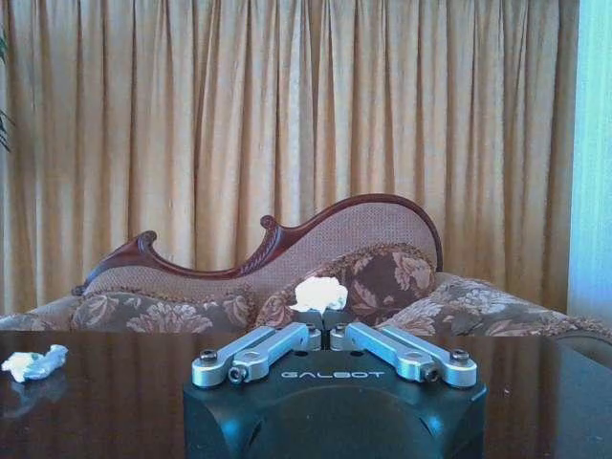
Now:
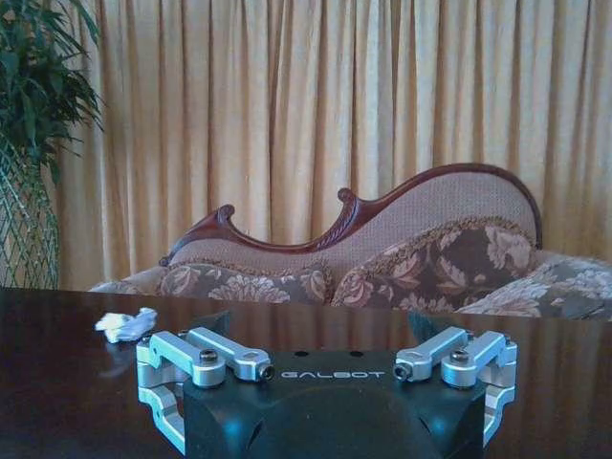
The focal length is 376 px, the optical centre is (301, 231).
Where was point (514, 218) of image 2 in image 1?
[418, 244]
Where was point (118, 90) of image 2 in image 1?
[27, 107]
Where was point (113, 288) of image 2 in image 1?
[16, 322]
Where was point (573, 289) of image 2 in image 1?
[462, 307]
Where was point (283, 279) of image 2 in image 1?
[206, 306]
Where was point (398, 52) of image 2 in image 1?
[318, 89]
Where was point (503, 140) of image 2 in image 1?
[410, 173]
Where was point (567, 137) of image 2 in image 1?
[462, 172]
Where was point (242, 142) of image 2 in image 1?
[166, 167]
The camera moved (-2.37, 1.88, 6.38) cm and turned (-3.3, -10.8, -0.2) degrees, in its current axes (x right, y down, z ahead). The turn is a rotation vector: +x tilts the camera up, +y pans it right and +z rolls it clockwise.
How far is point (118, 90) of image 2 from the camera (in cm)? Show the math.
Match in image 1: (27, 107)
Lens distortion: small
With the camera's turn undone = (27, 107) rotated by (3.3, 10.8, 0.2) degrees = (120, 97)
Shift in y = 97 − 90 = 7 px, too small to triangulate
Depth ≈ 235.8 cm
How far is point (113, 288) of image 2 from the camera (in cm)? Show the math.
Match in image 1: (16, 322)
Lens distortion: small
With the camera's turn undone = (16, 322) rotated by (3.3, 10.8, 0.2) degrees = (117, 290)
Shift in x = 117 − 113 = 4 px, too small to triangulate
Depth ≈ 140.1 cm
